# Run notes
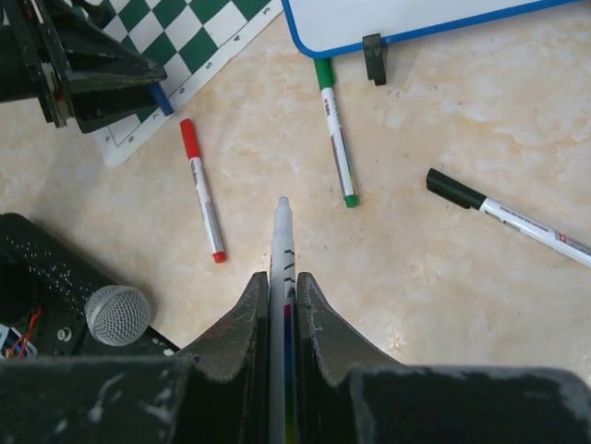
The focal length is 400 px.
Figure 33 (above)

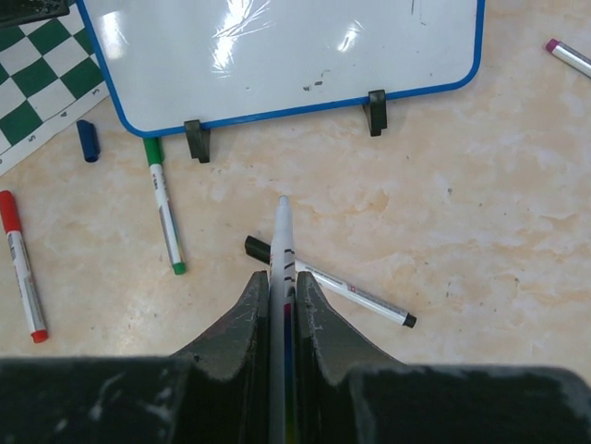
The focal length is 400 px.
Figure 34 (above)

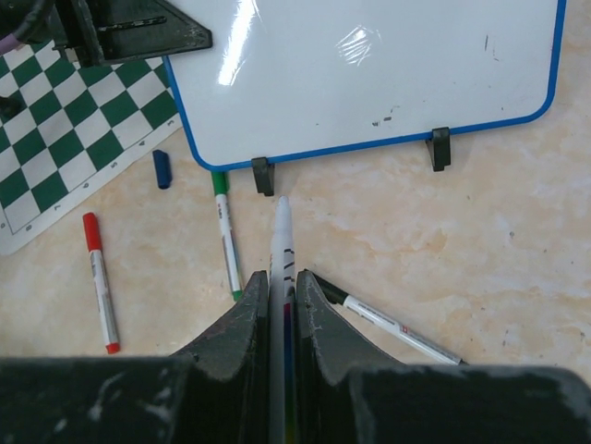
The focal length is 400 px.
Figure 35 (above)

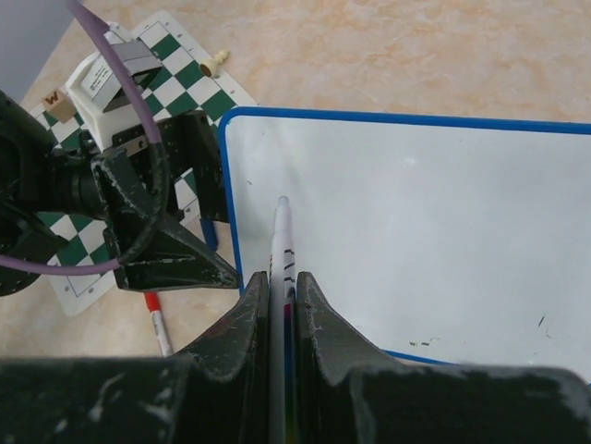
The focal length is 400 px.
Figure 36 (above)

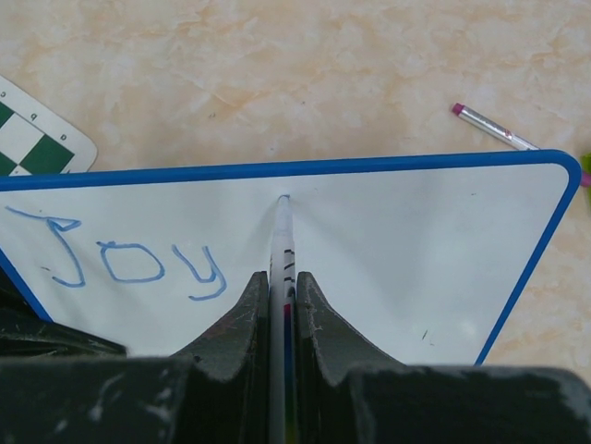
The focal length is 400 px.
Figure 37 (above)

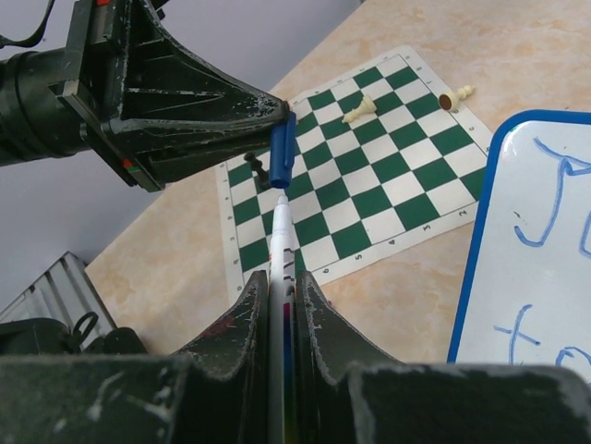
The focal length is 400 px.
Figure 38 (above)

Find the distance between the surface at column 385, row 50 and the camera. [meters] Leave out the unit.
0.609

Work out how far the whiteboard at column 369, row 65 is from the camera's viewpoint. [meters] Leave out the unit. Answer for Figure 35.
0.309

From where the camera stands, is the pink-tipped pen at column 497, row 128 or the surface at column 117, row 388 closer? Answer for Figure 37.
surface at column 117, row 388

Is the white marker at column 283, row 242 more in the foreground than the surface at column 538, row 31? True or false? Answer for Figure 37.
true

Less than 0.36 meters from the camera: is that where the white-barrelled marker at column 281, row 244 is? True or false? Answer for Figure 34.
true

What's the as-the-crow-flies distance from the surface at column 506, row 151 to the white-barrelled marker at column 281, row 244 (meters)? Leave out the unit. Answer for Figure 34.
0.255

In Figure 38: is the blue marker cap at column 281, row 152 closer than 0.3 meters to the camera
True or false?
true

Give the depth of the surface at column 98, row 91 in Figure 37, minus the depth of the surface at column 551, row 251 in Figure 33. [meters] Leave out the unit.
0.134

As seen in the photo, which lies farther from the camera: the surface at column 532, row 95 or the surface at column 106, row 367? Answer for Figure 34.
surface at column 532, row 95

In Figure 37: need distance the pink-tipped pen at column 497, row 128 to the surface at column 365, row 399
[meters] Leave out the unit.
0.397

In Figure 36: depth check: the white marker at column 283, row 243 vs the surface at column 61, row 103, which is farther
surface at column 61, row 103

